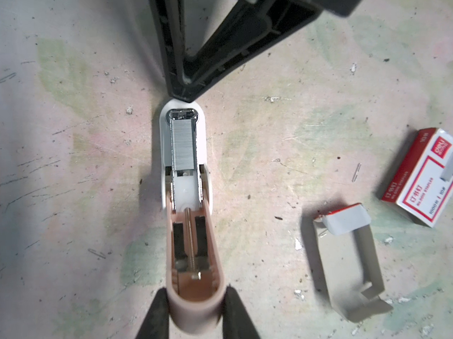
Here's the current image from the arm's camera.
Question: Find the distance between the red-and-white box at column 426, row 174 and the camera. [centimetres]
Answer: 14.8

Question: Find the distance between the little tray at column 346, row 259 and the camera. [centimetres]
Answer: 16.2

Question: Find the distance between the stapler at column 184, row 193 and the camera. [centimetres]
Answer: 12.9

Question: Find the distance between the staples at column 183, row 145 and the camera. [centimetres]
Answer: 13.3

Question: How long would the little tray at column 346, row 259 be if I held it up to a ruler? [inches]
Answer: 2.6

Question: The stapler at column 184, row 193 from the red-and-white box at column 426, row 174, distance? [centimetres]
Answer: 15.1

